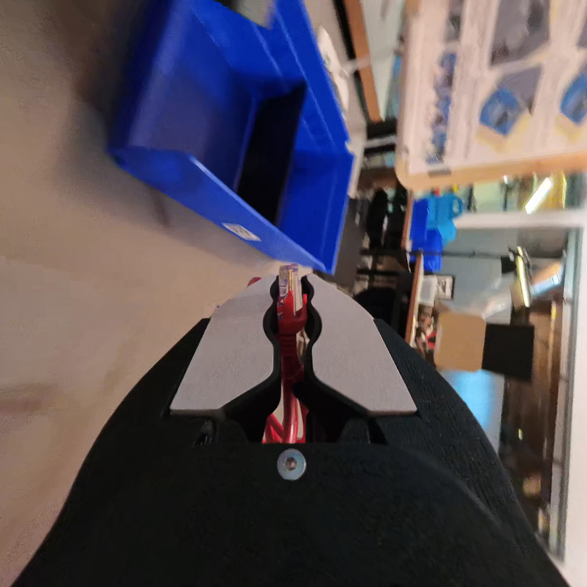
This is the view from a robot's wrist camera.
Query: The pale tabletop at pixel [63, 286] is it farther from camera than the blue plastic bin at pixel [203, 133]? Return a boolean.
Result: False
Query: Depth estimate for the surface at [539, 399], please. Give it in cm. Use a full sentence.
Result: Judging by eye, the surface at [539, 399] is 294.5 cm from the camera.
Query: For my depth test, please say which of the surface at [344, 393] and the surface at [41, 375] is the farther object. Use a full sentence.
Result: Between the surface at [344, 393] and the surface at [41, 375], the greater distance from the camera belongs to the surface at [41, 375].
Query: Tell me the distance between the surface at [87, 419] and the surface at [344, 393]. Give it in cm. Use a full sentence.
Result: The distance of the surface at [87, 419] from the surface at [344, 393] is about 25.2 cm.
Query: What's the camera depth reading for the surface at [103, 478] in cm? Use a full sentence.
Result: The distance from the camera to the surface at [103, 478] comes out to 5.1 cm.
